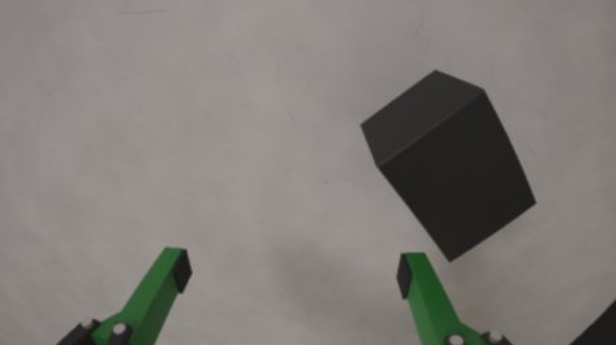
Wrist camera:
(1) I need to point straight at the box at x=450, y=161. How much left/right, how much up/down? Report lengths in cm.
Solution: 6.8cm right and 4.5cm up to line up with the box.
(2) I need to point straight at the point at x=286, y=289. How much left/right, how much up/down? Report lengths in cm.
Solution: 1.5cm left and 9.0cm down to line up with the point at x=286, y=289.
(3) I need to point straight at the point at x=56, y=337. How much left/right, how much up/down? Report lengths in cm.
Solution: 36.1cm left and 23.1cm down to line up with the point at x=56, y=337.
(4) I need to point straight at the point at x=488, y=206. How much left/right, how much up/down? Report lengths in cm.
Solution: 9.3cm right and 2.3cm up to line up with the point at x=488, y=206.
(5) After a 4cm push forward along its pointing axis, is the end effector still shy of the point at x=286, y=289? Reply YES or NO.
Solution: YES
(6) Forward gap along the gripper's axis between gripper tips and the box? Report lengths in cm.
Solution: Around 1.0cm forward.
